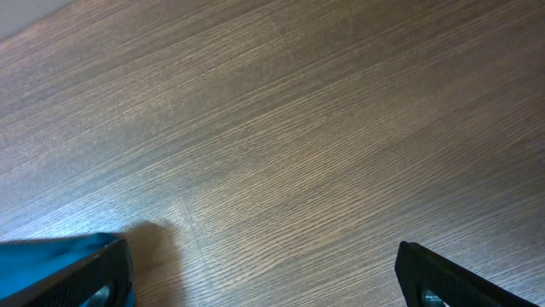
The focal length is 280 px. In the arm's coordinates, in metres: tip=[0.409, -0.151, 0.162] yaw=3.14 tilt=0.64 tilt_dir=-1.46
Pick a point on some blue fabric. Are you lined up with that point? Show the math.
Blue fabric: at (31, 261)
Going straight down, the gripper lands at: (285, 226)
Error right in the image ≈ -0.261 m
Error up in the image ≈ -0.039 m
Image right, in the arm's axes = (cos(yaw), sin(yaw)) = (cos(3.14), sin(3.14)) = (-1.000, 0.002)
Image up, in the arm's axes = (-sin(yaw), cos(yaw)) = (-0.002, -1.000)
Move = error right × image right + error up × image up = -0.261 × (-1.000, 0.002) + (-0.039) × (-0.002, -1.000) = (0.261, 0.038) m
Target = tip + move = (0.409, -0.151) + (0.261, 0.038) = (0.670, -0.113) m
Distance to move = √(0.261² + 0.038²) = 0.264 m
Lined up (within 0.02 m)? 0.264 ≥ 0.02, so no
